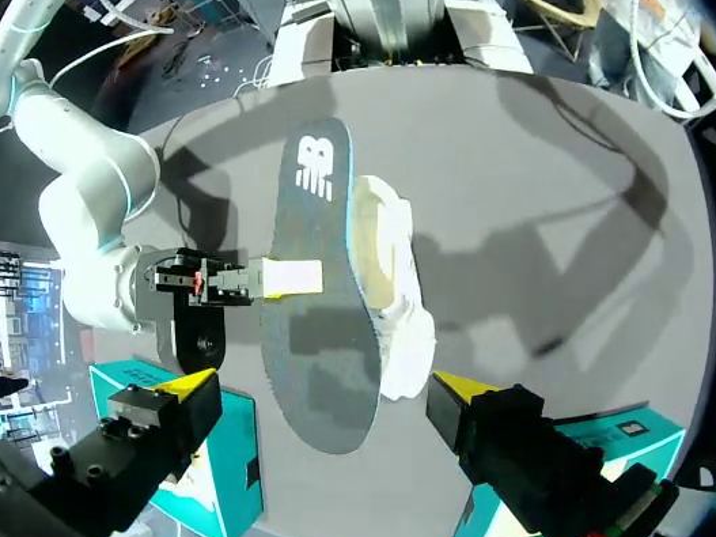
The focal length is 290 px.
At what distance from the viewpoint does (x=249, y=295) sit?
7.29 inches

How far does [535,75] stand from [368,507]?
0.859 m

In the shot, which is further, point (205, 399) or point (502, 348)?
point (502, 348)

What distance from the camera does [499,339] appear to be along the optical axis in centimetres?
37.3

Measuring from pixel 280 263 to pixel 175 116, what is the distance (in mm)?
2138

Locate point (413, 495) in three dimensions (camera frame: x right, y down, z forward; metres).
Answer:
(0.105, 0.386, 0.372)

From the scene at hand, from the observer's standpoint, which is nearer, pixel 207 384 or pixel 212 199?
pixel 207 384

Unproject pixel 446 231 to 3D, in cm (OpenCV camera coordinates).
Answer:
(12.9, -5.3, 40.3)

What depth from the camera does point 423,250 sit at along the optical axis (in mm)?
408

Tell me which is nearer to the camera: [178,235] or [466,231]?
[466,231]

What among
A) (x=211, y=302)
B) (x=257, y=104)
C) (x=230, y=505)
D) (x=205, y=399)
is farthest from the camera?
(x=257, y=104)

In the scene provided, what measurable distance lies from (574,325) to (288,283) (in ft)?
1.380

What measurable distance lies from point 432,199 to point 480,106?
198mm

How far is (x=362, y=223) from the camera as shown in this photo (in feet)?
1.201

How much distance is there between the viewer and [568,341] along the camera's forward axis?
1.134 feet

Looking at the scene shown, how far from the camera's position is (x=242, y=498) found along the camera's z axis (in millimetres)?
362

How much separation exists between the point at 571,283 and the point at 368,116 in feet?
1.395

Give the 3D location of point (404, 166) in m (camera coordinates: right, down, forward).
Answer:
(0.073, -0.157, 0.423)

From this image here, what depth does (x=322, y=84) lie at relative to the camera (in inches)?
18.34

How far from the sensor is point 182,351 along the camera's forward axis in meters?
0.192

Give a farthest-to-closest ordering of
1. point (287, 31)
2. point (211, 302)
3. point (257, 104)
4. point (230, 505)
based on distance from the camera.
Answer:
point (287, 31) → point (257, 104) → point (230, 505) → point (211, 302)

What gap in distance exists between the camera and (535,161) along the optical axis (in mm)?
377

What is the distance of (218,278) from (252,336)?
0.293 metres
